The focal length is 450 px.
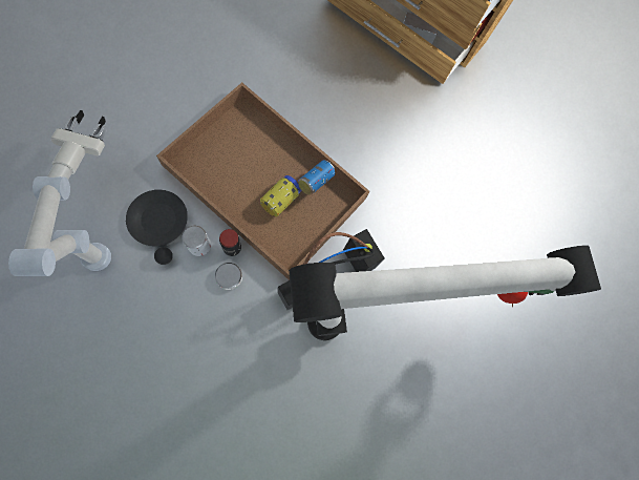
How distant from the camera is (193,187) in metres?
1.491

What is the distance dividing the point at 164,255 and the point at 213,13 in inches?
38.97

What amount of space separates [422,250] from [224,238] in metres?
0.680

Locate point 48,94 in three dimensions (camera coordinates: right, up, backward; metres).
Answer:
(-0.952, 0.513, -1.612)

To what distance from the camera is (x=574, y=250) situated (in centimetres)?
94.9

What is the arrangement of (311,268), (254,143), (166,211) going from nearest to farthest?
(311,268)
(166,211)
(254,143)

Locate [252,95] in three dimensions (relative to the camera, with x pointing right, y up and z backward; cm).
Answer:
(-23.8, 51.2, -160.8)

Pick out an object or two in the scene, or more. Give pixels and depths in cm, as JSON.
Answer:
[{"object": "can", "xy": [196, 241], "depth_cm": 140.9}, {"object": "jar", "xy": [280, 195], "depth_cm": 150.3}, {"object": "plate", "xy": [156, 217], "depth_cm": 152.5}]

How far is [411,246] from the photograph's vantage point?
1.588 m

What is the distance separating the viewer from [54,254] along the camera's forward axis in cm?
111.1

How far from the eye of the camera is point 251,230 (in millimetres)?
1545

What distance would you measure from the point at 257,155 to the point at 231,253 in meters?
0.377

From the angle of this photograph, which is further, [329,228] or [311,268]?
[329,228]

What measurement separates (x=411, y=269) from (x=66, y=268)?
1143 mm

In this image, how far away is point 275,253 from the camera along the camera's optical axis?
153.1cm

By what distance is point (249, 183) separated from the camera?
62.61 inches

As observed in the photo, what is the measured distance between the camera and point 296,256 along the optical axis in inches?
60.45
